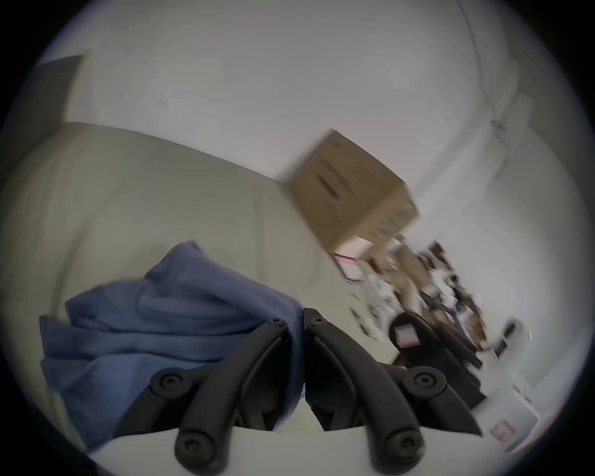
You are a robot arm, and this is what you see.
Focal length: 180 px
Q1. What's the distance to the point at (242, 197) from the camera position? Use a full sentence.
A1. The depth of the point at (242, 197) is 71.4 centimeters.

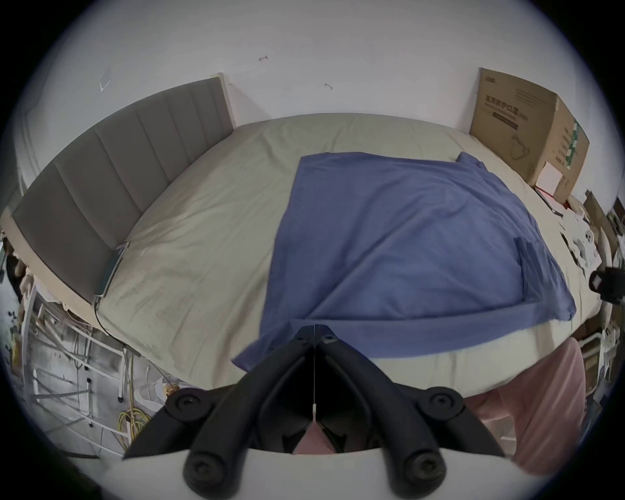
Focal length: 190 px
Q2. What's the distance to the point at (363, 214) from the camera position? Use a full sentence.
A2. The depth of the point at (363, 214) is 29.9 centimeters.

